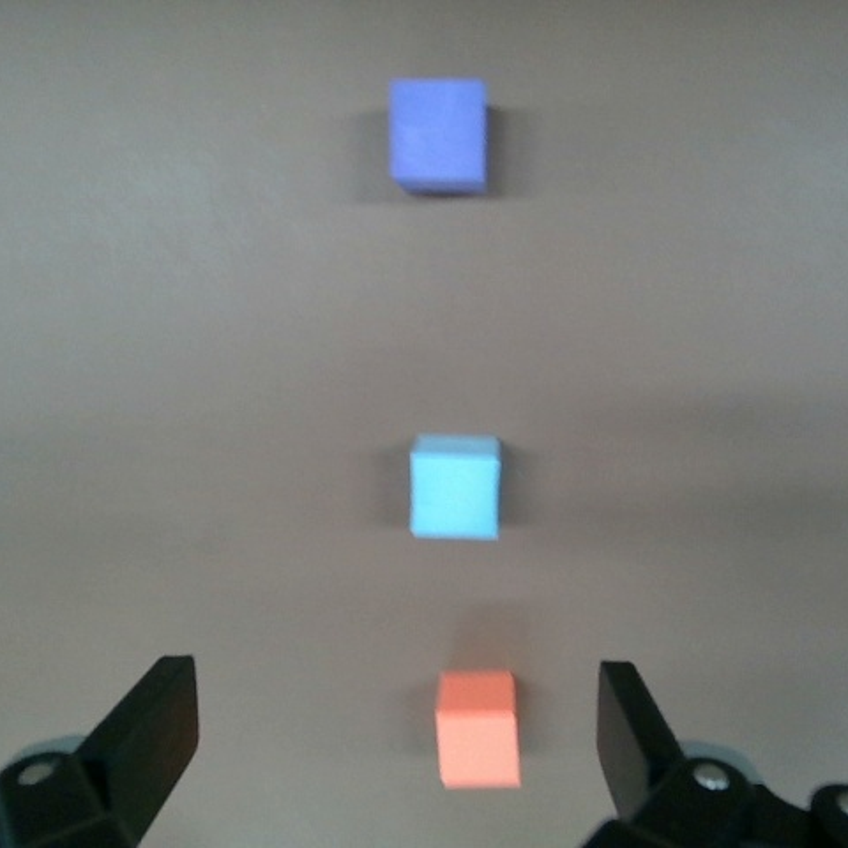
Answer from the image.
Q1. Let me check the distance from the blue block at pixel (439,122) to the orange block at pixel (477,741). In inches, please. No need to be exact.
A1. around 18in

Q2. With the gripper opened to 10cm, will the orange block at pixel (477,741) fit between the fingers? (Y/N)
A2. Y

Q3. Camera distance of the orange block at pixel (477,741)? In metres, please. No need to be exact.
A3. around 0.53m

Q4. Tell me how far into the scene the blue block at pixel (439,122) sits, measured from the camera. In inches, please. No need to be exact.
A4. around 17in

